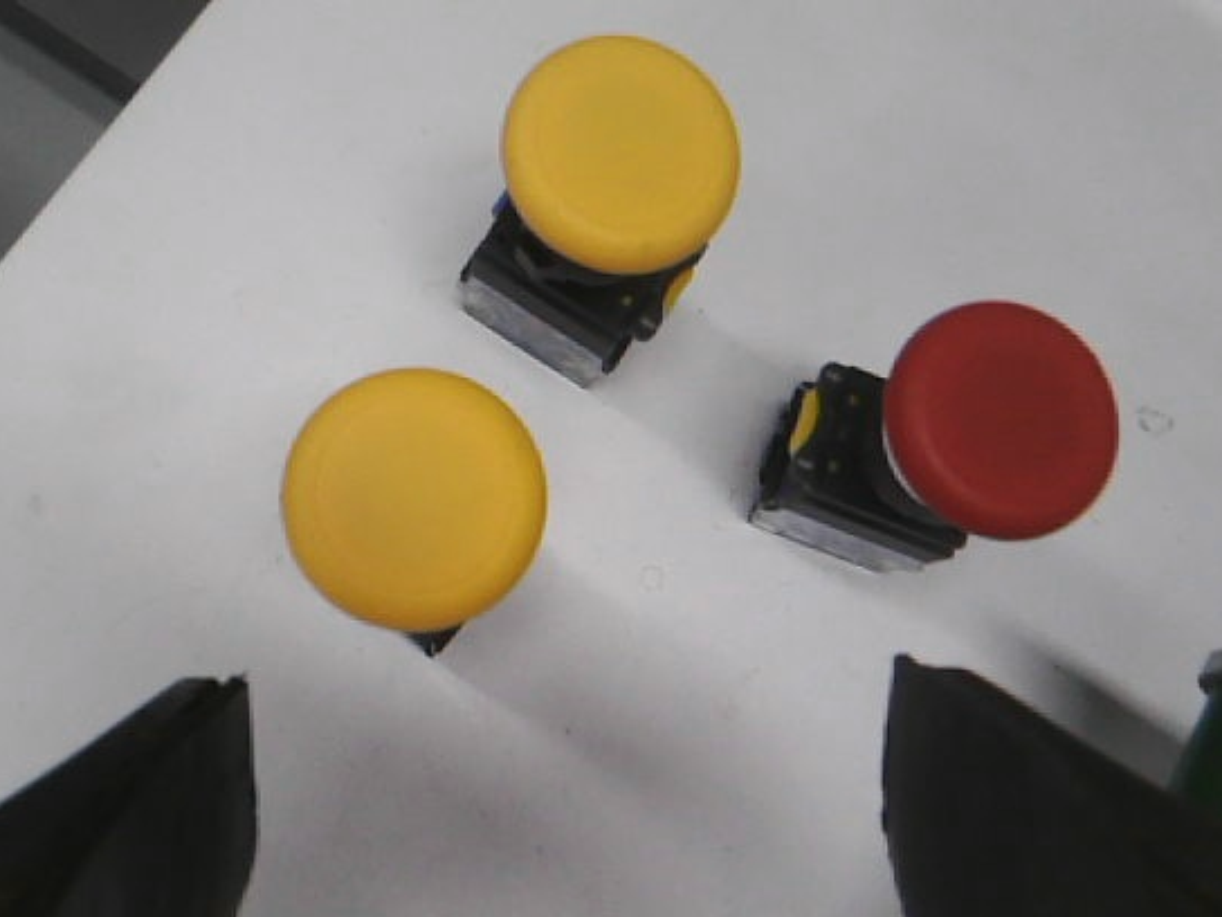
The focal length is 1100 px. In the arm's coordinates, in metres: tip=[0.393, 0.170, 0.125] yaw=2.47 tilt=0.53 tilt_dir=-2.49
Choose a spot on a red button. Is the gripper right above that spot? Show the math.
Red button: at (1002, 425)
Going straight down, the gripper lands at: (468, 735)
Offset right in the image ≈ 0.075 m
Offset up in the image ≈ 0.054 m
Image right, in the arm's axes = (cos(yaw), sin(yaw)) = (cos(2.47), sin(2.47)) = (-0.783, 0.622)
Image up, in the arm's axes = (-sin(yaw), cos(yaw)) = (-0.622, -0.783)
Move = offset right * image right + offset up * image up = 0.075 * (-0.783, 0.622) + 0.054 * (-0.622, -0.783) = (-0.092, 0.004) m
New position = tip + move = (0.393, 0.170) + (-0.092, 0.004) = (0.301, 0.174) m
Length of the move = sqrt((-0.092)^2 + 0.004^2) = 0.092 m
Lined up (within 0.02 m)? 0.092 >= 0.02, so no
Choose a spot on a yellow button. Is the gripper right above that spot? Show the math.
Yellow button: at (414, 488)
Going straight down, the gripper lands at: (468, 735)
Offset right in the image ≈ -0.016 m
Offset up in the image ≈ 0.038 m
Image right, in the arm's axes = (cos(yaw), sin(yaw)) = (cos(2.47), sin(2.47)) = (-0.783, 0.622)
Image up, in the arm's axes = (-sin(yaw), cos(yaw)) = (-0.622, -0.783)
Move = offset right * image right + offset up * image up = -0.016 * (-0.783, 0.622) + 0.038 * (-0.622, -0.783) = (-0.011, -0.040) m
New position = tip + move = (0.393, 0.170) + (-0.011, -0.040) = (0.382, 0.130) m
Length of the move = sqrt((-0.011)^2 + (-0.040)^2) = 0.041 m
Lined up (within 0.02 m)? 0.041 >= 0.02, so no
